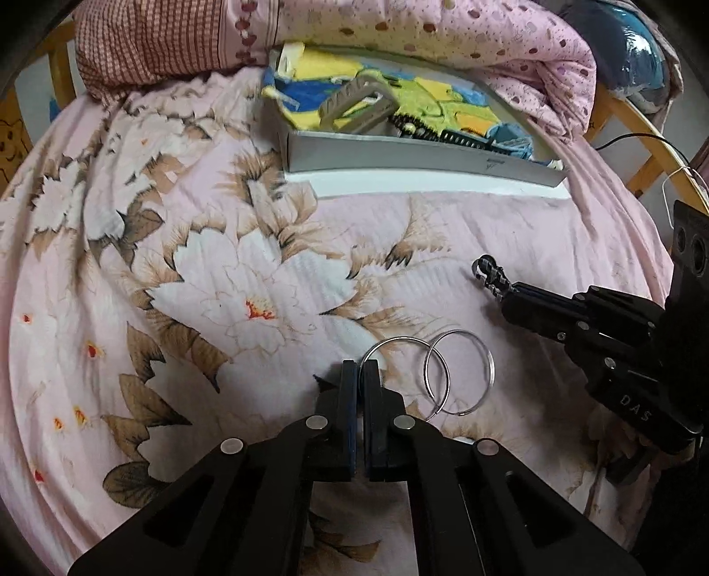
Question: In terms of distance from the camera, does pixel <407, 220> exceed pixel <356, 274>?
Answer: Yes.

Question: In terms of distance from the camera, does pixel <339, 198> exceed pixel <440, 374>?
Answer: Yes.

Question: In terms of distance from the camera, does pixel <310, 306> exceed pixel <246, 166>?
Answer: No.

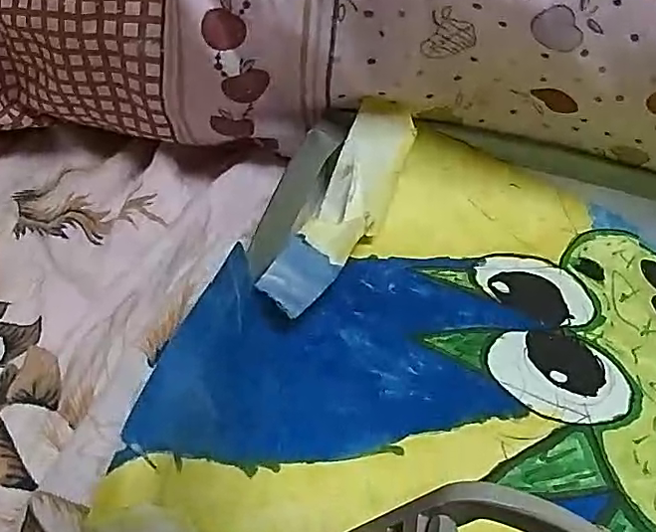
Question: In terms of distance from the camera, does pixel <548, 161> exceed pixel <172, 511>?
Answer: Yes.

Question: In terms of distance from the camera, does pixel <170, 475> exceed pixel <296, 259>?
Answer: No.

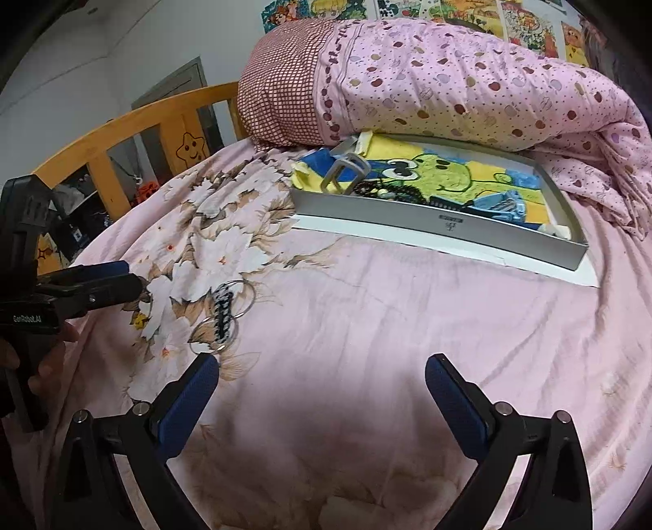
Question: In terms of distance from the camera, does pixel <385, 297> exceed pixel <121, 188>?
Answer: No.

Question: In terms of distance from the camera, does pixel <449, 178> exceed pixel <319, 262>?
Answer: Yes.

